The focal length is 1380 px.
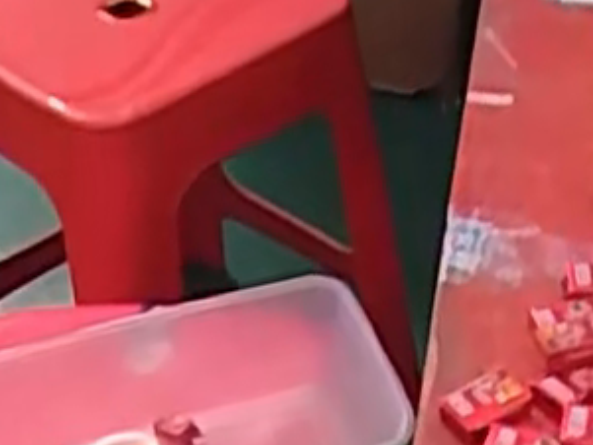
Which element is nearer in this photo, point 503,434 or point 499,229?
point 503,434

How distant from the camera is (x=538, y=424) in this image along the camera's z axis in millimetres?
419

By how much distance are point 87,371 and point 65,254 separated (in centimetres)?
48.0

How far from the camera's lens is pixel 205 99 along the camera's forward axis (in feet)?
3.124

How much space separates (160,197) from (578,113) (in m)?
0.609

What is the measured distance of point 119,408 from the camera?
82.1cm

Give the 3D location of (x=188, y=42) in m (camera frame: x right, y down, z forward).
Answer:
(-0.081, -0.135, 1.045)

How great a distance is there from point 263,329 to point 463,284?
369 millimetres

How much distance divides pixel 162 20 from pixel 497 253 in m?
0.595

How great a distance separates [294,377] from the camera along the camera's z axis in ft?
2.773

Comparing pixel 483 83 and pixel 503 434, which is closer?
pixel 503 434

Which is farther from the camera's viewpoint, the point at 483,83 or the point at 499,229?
the point at 483,83

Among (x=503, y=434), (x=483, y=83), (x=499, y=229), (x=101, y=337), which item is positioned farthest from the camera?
(x=101, y=337)

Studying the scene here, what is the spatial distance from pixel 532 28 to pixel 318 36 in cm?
43.9

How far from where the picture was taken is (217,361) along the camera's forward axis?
83.6 cm

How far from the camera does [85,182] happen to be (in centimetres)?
110.7

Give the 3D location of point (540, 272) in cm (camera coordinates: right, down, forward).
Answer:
(8.4, 1.7, 47.1)

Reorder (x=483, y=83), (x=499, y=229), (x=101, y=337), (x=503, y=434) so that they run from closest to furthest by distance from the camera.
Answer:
(x=503, y=434), (x=499, y=229), (x=483, y=83), (x=101, y=337)

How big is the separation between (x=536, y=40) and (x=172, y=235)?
632mm

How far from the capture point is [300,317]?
0.839 m

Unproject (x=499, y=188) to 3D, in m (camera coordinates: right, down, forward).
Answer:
(0.079, -0.013, 0.536)

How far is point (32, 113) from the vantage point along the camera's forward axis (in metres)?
1.002

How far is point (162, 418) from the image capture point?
82.4 centimetres
